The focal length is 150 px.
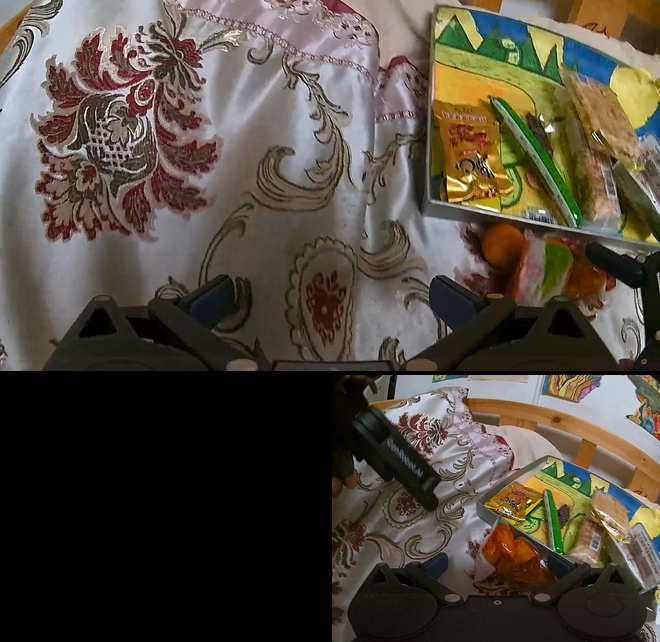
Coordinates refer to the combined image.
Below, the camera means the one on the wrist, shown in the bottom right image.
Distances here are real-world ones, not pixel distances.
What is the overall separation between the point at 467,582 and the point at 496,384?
0.60m

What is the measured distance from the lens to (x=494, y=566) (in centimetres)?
14.9

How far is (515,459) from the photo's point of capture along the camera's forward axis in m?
0.36

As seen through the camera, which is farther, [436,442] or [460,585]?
[436,442]

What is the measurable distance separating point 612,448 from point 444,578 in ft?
1.53

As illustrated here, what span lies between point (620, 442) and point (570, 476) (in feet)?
0.64

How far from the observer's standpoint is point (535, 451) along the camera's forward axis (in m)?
0.37

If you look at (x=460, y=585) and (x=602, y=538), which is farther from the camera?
(x=602, y=538)

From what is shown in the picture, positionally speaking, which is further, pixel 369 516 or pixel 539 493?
pixel 539 493

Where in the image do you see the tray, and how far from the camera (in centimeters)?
(487, 516), 22.5 centimeters

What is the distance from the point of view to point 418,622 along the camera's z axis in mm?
37

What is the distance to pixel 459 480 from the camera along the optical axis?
25.6cm

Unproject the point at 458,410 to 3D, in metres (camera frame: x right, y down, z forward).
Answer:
(-0.114, -0.308, 0.356)

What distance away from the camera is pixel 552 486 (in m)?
0.31

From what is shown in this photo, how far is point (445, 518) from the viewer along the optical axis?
223mm

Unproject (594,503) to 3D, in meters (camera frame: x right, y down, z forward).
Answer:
(0.144, -0.020, 0.195)

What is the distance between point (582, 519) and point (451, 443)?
322 millimetres

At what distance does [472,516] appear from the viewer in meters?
0.24
